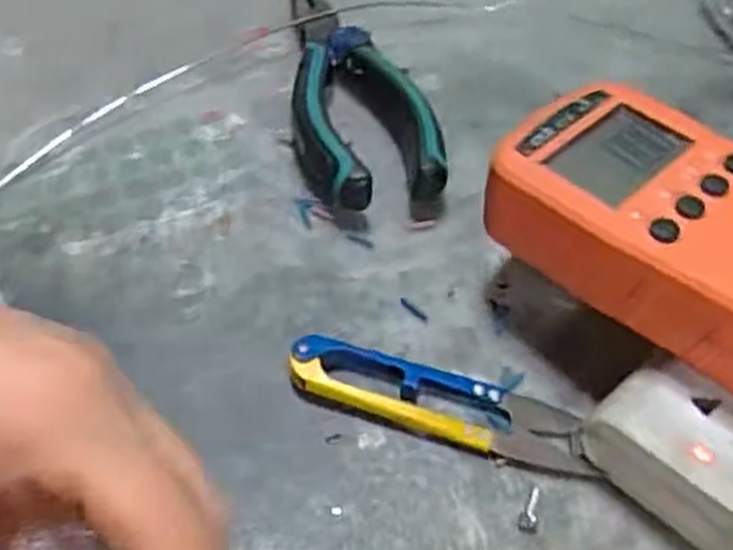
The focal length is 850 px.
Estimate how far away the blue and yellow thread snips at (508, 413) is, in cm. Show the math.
Opposite edges: (289, 373), (595, 470)
True span: about 10.2 cm
Span in the image = sqrt((595 - 289)^2 + (470 - 373)^2) = 321 px
Distance = focal length * true span / span in the image = 850 * 10.2 / 321 = 27.0 cm
